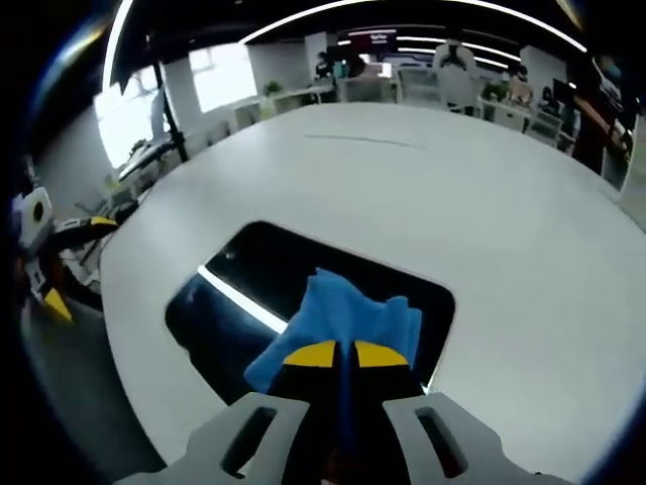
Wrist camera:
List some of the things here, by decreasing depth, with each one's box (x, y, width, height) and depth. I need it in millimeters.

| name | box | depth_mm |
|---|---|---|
| green potted plant | [263, 81, 21, 16] | 3102 |
| white office chair | [398, 67, 43, 40] | 1267 |
| black tablet | [166, 222, 289, 182] | 153 |

